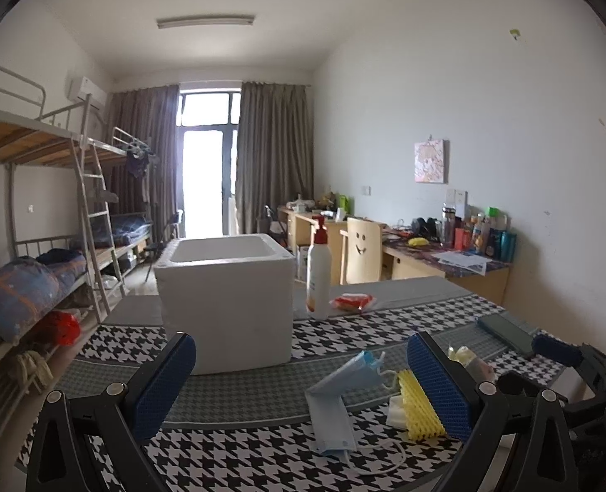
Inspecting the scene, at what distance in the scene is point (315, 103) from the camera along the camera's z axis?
11.187 feet

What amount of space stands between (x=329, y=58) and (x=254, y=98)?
123.8 centimetres

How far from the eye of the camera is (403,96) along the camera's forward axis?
63.82 inches

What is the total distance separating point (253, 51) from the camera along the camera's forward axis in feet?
8.925

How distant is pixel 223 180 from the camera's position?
140.68 inches

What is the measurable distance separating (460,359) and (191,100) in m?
4.207

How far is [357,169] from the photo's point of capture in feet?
8.051

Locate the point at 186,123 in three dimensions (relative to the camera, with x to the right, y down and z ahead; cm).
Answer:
(-172.2, -185.6, 323.1)

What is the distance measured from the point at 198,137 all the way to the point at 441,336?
12.737ft

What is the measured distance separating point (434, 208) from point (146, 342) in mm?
1639

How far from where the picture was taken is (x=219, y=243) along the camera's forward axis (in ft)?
1.335

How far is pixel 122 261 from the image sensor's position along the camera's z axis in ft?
7.852

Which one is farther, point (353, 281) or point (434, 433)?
point (353, 281)

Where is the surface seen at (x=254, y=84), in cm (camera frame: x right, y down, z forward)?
(-70.5, -242.7, 322.8)

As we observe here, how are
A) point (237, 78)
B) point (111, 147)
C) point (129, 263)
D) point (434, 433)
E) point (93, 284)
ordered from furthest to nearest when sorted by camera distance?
point (237, 78)
point (129, 263)
point (111, 147)
point (93, 284)
point (434, 433)

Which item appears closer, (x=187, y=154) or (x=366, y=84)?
(x=366, y=84)

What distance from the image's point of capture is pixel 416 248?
3.645ft

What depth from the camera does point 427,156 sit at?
1.489 metres

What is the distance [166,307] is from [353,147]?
2.568 metres

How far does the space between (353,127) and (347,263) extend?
1646 mm

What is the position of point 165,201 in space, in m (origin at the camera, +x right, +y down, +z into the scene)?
(-1.910, -0.643, 3.182)

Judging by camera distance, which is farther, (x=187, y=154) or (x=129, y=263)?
(x=187, y=154)

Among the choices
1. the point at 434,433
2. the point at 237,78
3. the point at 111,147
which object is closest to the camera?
the point at 434,433
